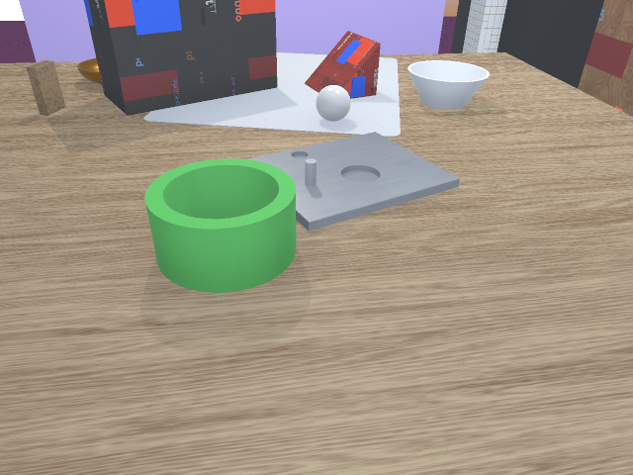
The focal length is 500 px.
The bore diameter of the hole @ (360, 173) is 3.5 centimeters.
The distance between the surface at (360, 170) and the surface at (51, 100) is 37.8 centimeters.
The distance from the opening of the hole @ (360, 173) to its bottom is 0.5 centimeters.
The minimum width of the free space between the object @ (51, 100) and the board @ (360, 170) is 27.3 centimeters.
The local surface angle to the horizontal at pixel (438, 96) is 60°.
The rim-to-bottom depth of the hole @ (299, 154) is 0.4 centimeters.
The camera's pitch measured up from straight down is 57°.
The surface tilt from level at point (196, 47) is 90°.
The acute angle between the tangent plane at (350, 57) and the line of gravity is 45°.
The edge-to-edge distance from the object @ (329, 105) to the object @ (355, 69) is 5.1 centimeters.
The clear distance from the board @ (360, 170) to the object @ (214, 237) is 1.3 centimeters.
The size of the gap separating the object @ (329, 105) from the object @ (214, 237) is 20.7 centimeters.
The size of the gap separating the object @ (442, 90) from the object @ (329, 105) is 9.3 centimeters.
